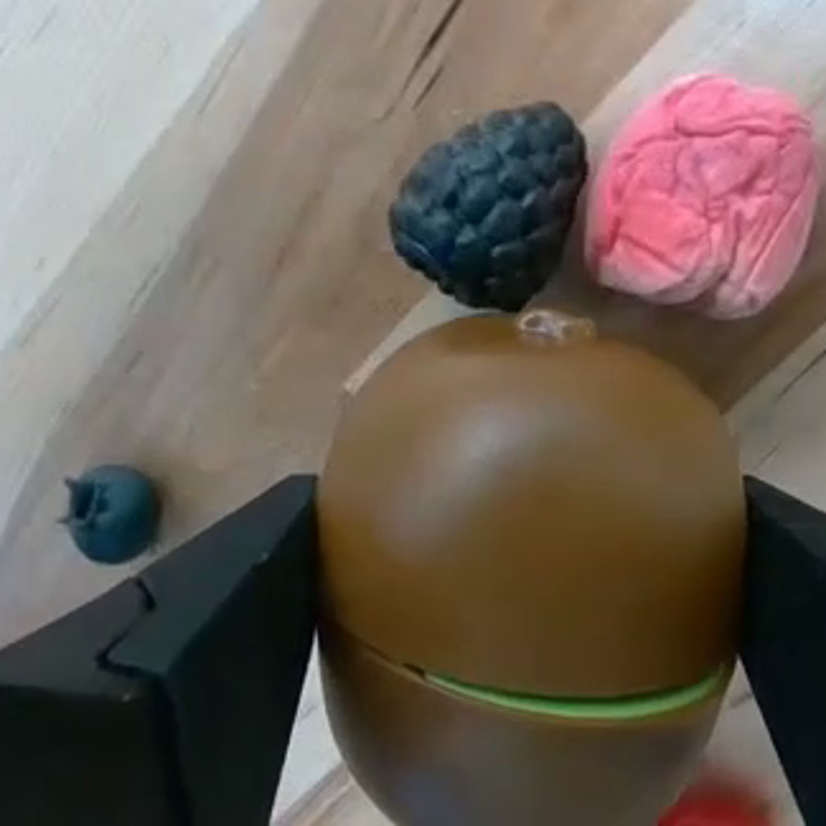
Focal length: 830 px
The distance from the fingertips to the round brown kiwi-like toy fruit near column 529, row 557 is 0.9 in.
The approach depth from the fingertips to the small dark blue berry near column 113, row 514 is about 0.6 in.
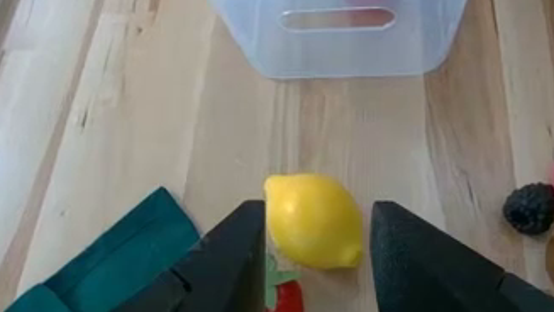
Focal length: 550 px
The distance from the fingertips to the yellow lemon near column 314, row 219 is 6.0 in.
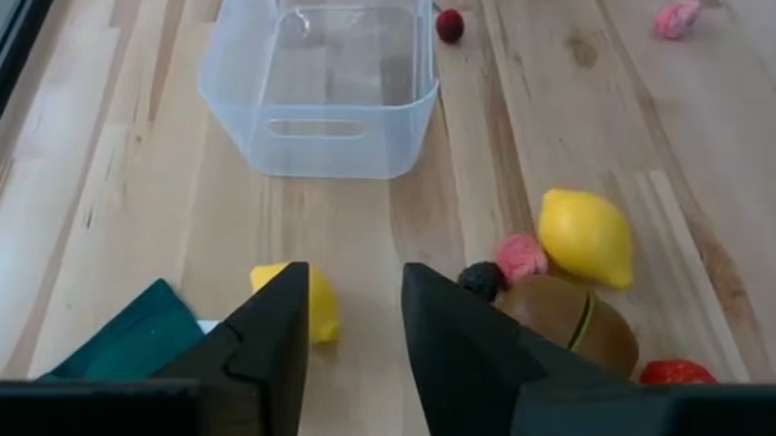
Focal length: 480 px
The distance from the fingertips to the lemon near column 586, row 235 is 7.8 in.
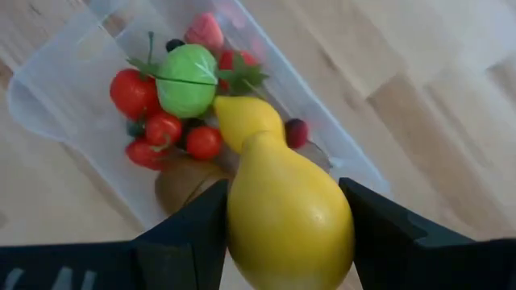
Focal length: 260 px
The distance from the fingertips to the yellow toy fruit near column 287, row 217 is 1.3 in.
